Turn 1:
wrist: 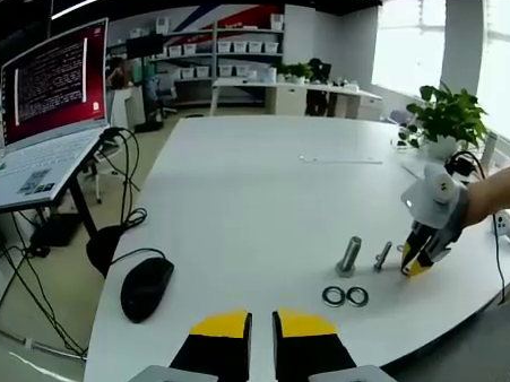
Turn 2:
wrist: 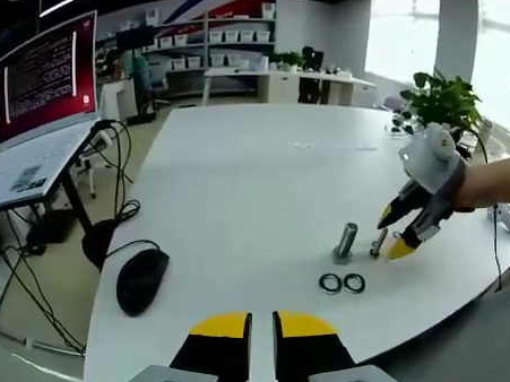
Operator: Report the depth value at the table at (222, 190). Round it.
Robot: Maybe 52 cm.
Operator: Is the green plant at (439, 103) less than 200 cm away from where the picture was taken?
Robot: Yes.
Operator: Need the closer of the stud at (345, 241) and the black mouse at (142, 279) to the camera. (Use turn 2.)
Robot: The black mouse.
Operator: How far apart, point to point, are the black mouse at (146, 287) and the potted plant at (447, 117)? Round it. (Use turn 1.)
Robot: Roughly 117 cm.
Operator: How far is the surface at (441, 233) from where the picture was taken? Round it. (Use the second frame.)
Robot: About 40 cm from the camera.
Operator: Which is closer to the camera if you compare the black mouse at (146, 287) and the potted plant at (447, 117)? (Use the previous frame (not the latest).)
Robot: The black mouse, it seems.
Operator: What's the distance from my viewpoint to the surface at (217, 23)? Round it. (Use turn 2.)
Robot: Somewhere near 439 cm.
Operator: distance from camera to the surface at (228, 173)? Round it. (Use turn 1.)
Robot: The surface at (228, 173) sits about 63 cm away.
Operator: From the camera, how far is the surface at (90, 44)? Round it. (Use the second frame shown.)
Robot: It's about 34 cm away.
